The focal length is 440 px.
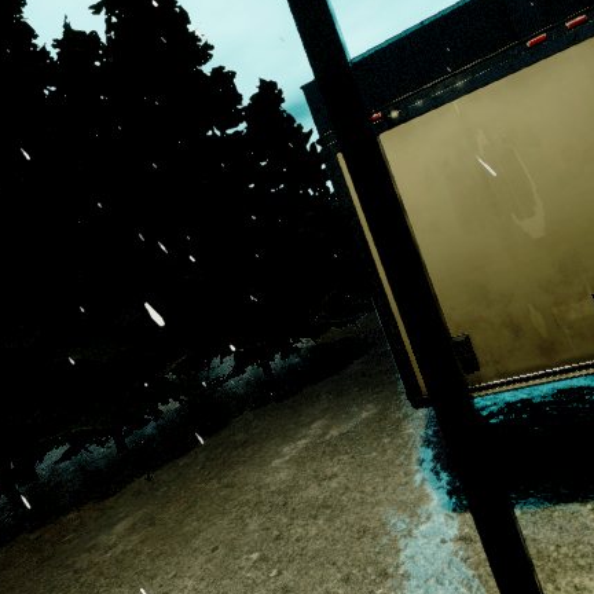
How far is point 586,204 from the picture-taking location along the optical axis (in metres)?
3.26

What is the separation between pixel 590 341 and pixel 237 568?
3.82 m

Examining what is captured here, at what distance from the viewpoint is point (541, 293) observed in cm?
347

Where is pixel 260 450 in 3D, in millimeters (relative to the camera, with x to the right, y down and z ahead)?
(-619, 2525, 7466)

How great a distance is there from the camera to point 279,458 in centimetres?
684

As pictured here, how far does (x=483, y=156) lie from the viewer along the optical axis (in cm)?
343

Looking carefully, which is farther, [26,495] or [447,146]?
[26,495]

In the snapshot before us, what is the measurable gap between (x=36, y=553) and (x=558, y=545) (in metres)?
6.78

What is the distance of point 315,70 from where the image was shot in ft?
6.93

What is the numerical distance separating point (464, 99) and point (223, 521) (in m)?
5.27

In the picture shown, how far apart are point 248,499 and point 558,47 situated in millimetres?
5799

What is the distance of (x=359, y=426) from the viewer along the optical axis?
6.97 meters

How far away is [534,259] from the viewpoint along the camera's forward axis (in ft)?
11.3

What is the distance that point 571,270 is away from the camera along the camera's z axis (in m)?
3.37

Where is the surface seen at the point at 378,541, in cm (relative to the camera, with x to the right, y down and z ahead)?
(74, 221, 417)

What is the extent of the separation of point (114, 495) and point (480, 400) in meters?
6.23

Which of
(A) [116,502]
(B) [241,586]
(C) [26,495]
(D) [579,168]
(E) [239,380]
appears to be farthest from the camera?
(E) [239,380]

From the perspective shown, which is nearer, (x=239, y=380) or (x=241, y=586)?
(x=241, y=586)

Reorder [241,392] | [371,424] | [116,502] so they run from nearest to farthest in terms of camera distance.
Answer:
1. [371,424]
2. [116,502]
3. [241,392]

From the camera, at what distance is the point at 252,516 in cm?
542

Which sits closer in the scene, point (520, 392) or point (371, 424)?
point (520, 392)

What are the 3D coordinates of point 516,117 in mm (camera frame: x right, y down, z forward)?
(1664, -1372, 3311)

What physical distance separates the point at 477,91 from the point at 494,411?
416cm
